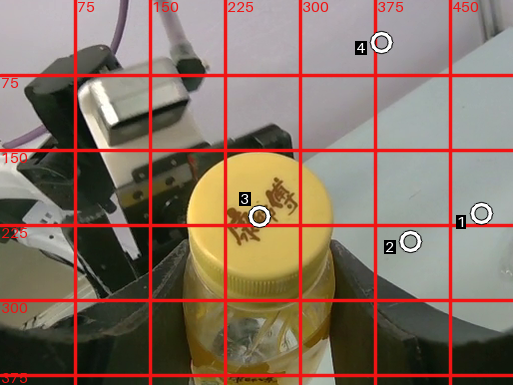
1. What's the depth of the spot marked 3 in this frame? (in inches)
3.6 in
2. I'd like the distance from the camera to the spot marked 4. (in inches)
31.4 in
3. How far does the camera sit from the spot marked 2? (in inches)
22.1 in
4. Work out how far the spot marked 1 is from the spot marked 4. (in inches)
17.0 in
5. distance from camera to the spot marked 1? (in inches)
21.0 in
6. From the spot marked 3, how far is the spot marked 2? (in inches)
20.7 in
